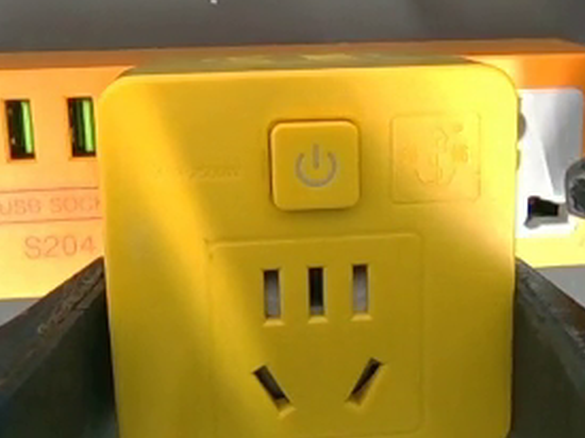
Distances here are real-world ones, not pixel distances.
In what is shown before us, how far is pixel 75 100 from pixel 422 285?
0.282 ft

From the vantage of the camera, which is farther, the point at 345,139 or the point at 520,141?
the point at 520,141

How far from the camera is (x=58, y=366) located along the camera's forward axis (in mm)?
104

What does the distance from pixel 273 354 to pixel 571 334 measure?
0.134 feet

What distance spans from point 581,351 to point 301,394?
0.04 metres

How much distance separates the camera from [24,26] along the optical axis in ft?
0.62

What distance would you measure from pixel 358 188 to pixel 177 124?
0.03 m

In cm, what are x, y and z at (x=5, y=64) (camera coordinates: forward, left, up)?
(16.9, 5.9, 3.2)

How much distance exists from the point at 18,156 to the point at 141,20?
4.6cm

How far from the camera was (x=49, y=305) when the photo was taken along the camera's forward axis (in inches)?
4.65

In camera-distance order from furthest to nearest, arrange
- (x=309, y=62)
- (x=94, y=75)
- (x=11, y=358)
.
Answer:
1. (x=94, y=75)
2. (x=309, y=62)
3. (x=11, y=358)

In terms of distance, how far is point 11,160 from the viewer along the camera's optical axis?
167 millimetres

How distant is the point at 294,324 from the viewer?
119 mm

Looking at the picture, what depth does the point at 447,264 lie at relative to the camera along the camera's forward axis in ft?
0.39

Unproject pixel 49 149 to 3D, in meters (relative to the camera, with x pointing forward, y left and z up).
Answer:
(0.167, 0.049, 0.014)

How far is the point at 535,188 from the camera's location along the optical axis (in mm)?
181

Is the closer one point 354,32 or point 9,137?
point 9,137

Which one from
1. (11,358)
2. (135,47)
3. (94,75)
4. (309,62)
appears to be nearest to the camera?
(11,358)

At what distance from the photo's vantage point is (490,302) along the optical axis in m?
0.12

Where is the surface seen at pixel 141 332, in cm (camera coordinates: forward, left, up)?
(11.7, 2.1, -1.6)

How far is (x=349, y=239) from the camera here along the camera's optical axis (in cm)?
11.7

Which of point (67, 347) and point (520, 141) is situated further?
point (520, 141)

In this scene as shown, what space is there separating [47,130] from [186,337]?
2.68 inches
